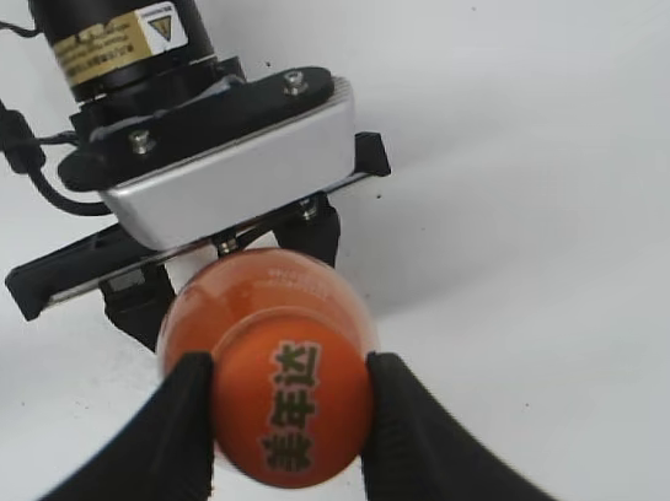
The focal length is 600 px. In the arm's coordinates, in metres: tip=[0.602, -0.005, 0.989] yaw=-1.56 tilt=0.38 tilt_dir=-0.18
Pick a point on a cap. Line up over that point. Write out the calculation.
Cap: pixel (293, 414)
Spot straight below the gripper: (292, 398)
Offset right in the image ≈ -0.001 m
Offset up in the image ≈ 0.003 m
Image right, in the arm's axes = (cos(yaw), sin(yaw)) = (cos(-1.56), sin(-1.56)) = (0.011, -1.000)
Image up, in the arm's axes = (-sin(yaw), cos(yaw)) = (1.000, 0.011)
Move = offset right × image right + offset up × image up = -0.001 × (0.011, -1.000) + 0.003 × (1.000, 0.011) = (0.003, 0.001) m
New position = tip + move = (0.602, -0.005) + (0.003, 0.001) = (0.605, -0.004) m
Distance to move = √(0.003² + 0.001²) = 0.003 m
Already lined up (within 0.02 m)? 0.003 < 0.02, so yes
